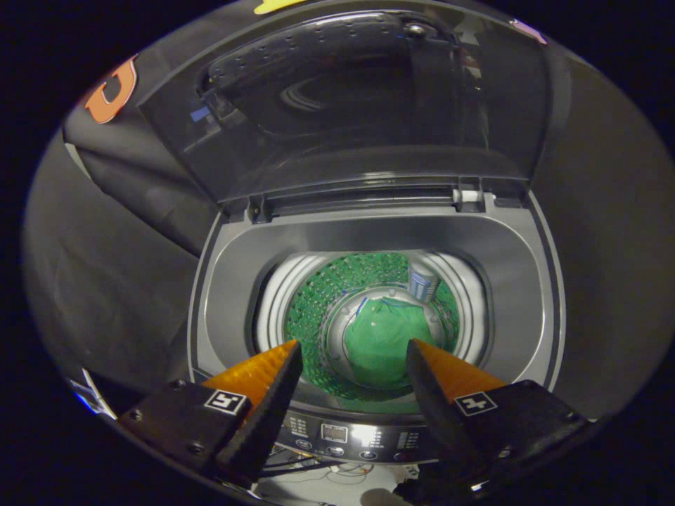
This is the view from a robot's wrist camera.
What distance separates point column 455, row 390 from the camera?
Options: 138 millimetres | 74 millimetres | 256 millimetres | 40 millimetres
74 millimetres

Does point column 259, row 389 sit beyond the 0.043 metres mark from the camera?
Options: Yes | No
Yes

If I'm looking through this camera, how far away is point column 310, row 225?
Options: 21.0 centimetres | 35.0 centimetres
21.0 centimetres

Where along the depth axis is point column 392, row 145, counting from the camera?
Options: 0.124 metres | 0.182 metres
0.182 metres

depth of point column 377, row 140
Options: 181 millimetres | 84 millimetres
181 millimetres

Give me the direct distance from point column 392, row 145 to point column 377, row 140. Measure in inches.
0.6 inches

